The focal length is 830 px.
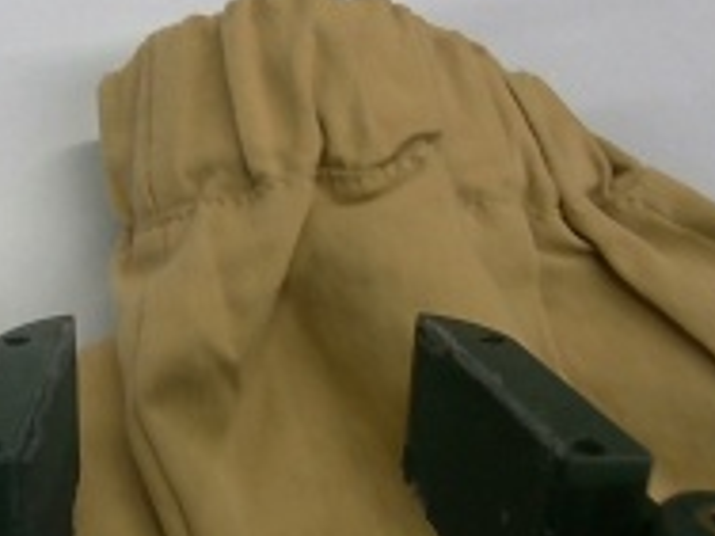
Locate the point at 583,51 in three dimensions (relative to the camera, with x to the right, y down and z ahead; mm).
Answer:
(76, -75, 316)

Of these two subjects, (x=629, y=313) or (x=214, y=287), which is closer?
(x=214, y=287)

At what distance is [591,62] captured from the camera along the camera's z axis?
31.5 centimetres

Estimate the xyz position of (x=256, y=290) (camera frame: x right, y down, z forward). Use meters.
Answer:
(-0.014, 0.003, 0.117)

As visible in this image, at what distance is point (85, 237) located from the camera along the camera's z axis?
17.1 centimetres

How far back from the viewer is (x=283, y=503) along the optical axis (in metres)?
0.112

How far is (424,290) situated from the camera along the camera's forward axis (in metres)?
0.119

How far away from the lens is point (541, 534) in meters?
0.072

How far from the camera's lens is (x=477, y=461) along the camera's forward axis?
0.277ft

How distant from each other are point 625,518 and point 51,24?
0.173 meters

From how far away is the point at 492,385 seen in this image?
0.084 metres

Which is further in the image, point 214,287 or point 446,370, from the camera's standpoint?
point 214,287

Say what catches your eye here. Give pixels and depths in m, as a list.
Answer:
- gathered elastic waistband (325,96): 0.132 m

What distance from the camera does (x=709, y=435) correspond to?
0.147 m

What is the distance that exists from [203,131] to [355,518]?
0.221ft

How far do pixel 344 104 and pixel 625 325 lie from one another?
60 mm

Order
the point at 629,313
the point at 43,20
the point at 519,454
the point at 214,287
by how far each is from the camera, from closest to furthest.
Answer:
1. the point at 519,454
2. the point at 214,287
3. the point at 629,313
4. the point at 43,20

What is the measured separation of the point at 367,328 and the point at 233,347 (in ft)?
0.062
